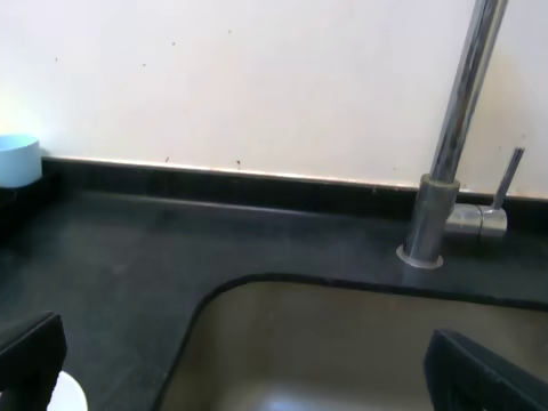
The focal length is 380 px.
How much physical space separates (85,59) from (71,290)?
0.294 meters

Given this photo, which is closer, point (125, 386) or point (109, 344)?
point (125, 386)

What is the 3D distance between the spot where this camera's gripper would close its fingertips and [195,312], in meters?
0.243

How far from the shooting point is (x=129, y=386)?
0.836ft

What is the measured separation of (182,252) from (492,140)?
38.7 cm

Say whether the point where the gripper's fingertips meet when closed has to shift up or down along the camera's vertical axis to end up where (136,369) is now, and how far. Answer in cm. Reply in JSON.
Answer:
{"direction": "down", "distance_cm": 8.6}

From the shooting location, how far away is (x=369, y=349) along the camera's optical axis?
1.094ft

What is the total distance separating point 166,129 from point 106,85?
0.093 m

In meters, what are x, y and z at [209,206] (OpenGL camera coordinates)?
(-0.089, -0.001, -0.505)

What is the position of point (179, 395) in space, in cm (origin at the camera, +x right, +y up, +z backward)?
(-6.9, -13.9, -26.6)

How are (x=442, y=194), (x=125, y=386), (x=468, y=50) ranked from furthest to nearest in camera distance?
(x=442, y=194) > (x=468, y=50) > (x=125, y=386)

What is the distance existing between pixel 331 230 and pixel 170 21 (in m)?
0.313

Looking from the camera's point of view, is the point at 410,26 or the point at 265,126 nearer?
the point at 410,26

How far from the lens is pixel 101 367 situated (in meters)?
0.267

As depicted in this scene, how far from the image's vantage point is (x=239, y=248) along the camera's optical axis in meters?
0.419

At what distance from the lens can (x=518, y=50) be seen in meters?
0.421

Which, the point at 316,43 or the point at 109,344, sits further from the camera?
the point at 316,43

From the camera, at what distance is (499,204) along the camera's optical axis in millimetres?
395

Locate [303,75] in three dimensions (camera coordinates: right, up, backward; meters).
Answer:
(0.033, 0.153, -0.446)

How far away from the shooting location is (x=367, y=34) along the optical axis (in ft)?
1.386

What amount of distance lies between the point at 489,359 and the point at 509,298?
0.347 metres

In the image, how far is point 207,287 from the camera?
0.355 metres

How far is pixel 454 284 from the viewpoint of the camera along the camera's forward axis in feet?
1.263

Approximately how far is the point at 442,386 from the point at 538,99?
1.512 ft

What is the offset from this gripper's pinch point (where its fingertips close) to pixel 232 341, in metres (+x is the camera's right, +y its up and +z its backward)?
(-0.030, -0.086, -0.234)

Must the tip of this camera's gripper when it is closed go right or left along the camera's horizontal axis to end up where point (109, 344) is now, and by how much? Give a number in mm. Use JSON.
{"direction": "left", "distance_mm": 124}

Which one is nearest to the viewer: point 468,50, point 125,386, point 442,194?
point 125,386
